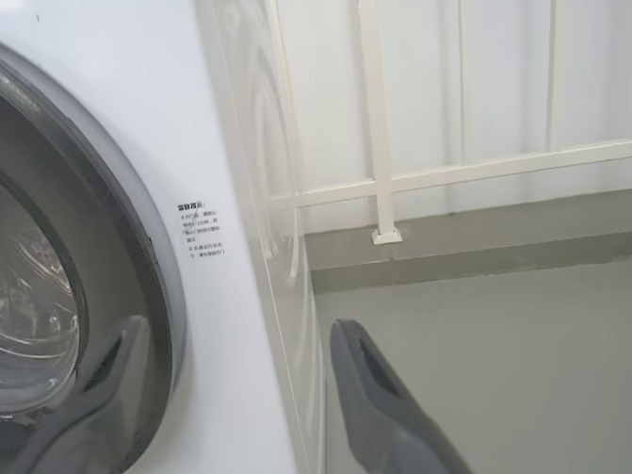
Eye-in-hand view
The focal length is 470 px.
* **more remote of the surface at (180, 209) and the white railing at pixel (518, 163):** The white railing at pixel (518, 163).
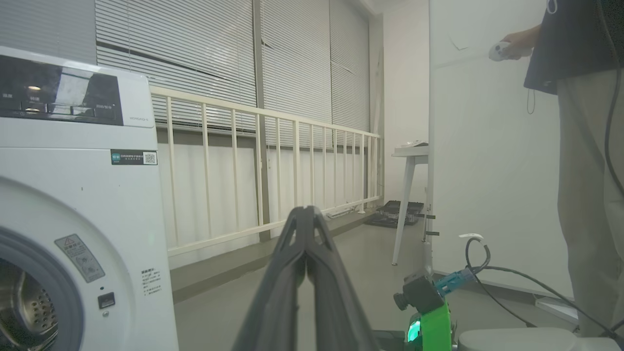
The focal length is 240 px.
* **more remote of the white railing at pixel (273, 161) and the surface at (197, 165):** The white railing at pixel (273, 161).
